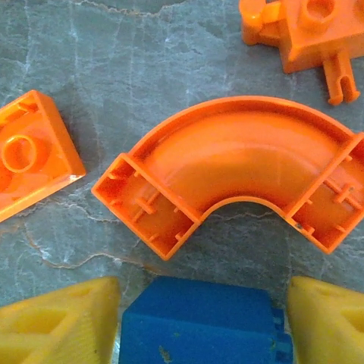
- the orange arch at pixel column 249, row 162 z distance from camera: 8.8 cm.
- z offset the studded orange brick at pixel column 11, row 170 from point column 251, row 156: 2.3 cm.
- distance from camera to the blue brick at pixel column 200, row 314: 7.8 cm.
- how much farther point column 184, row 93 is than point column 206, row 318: 3.0 cm.
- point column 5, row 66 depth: 12.0 cm.
